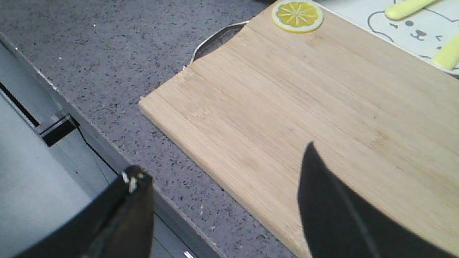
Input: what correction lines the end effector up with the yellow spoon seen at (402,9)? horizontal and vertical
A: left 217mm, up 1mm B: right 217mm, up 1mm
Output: B
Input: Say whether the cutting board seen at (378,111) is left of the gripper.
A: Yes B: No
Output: B
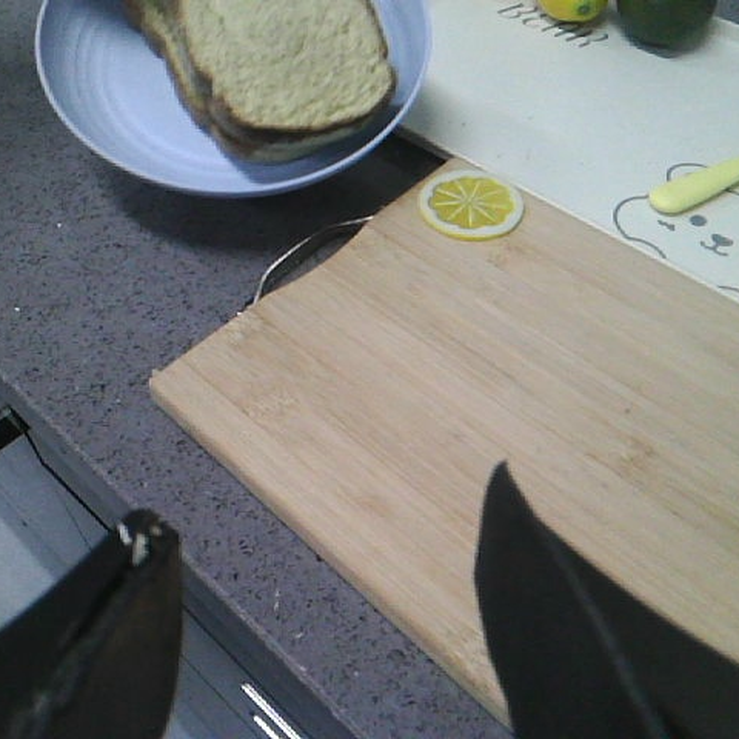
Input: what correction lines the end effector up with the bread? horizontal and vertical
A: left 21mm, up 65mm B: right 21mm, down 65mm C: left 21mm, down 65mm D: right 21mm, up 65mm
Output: A
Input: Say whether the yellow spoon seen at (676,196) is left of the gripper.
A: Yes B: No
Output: B
